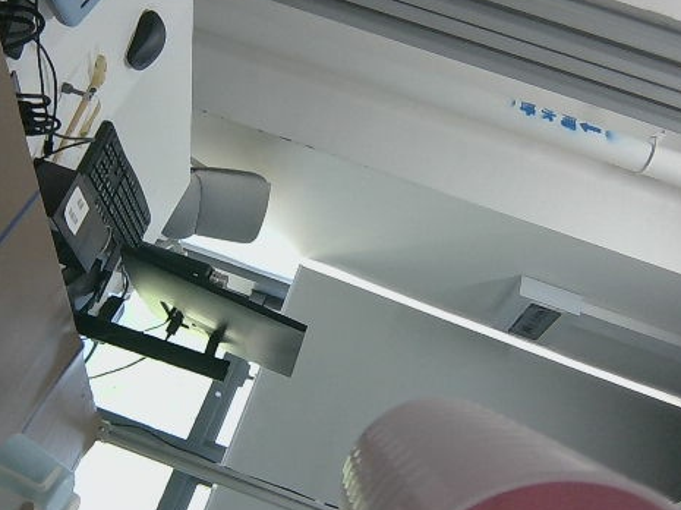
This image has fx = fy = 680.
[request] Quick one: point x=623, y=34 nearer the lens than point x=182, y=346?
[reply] Yes.
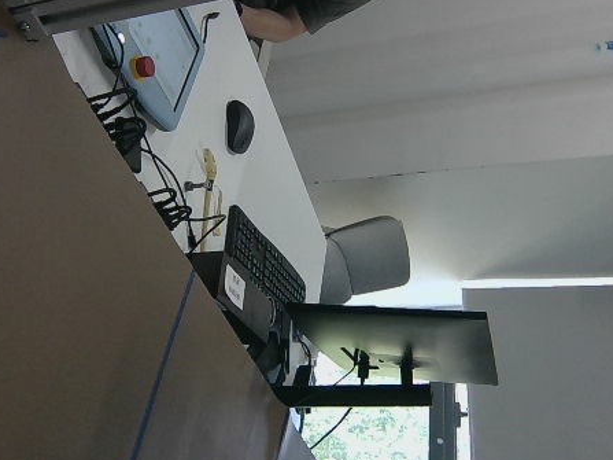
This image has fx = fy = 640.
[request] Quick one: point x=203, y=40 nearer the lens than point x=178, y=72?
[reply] No.
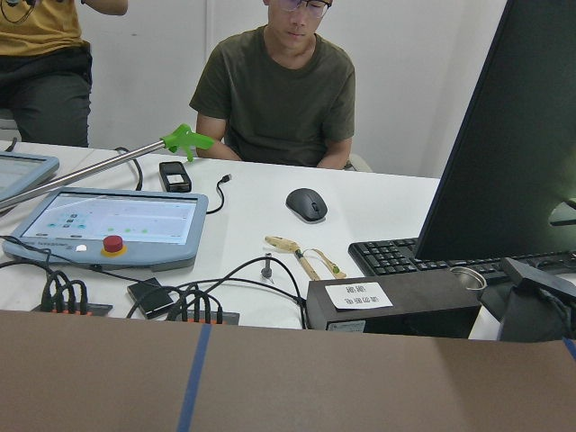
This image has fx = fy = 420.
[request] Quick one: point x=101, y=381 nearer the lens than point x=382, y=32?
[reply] Yes.
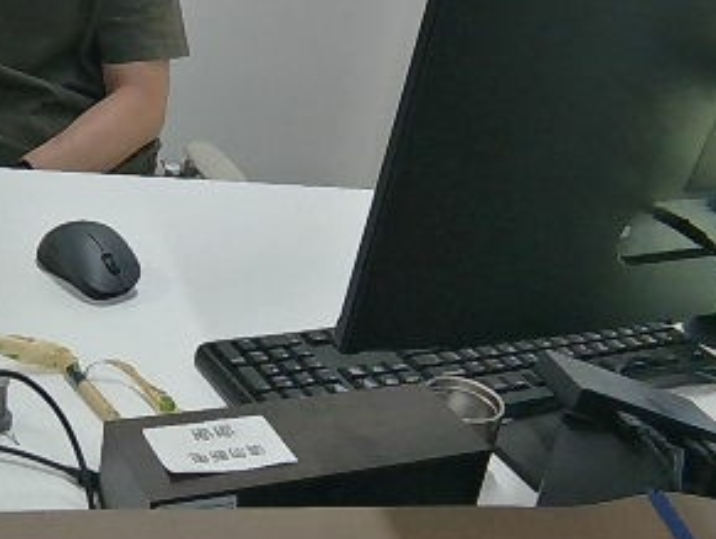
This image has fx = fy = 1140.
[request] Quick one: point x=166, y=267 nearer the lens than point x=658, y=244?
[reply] No.
